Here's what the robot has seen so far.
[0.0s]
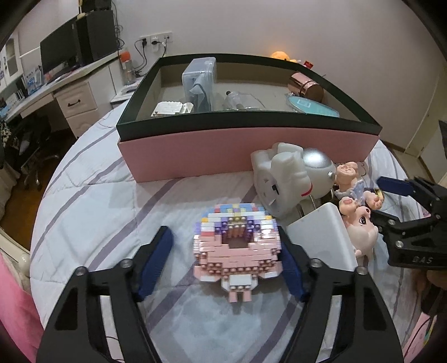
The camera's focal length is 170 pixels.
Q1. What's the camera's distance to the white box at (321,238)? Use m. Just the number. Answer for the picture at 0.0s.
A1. 0.088

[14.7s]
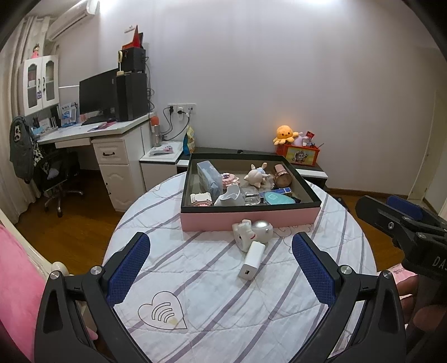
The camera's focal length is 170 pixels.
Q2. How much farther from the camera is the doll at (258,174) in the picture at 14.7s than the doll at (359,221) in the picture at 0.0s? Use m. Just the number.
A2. 0.337

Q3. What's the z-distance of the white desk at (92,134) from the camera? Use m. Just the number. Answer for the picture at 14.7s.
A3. 0.929

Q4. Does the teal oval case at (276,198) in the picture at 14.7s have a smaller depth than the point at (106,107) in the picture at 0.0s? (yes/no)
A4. yes

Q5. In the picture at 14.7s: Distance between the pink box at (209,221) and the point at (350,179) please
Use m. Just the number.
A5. 1.976

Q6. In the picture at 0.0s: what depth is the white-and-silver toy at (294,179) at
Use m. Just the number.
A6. 0.099

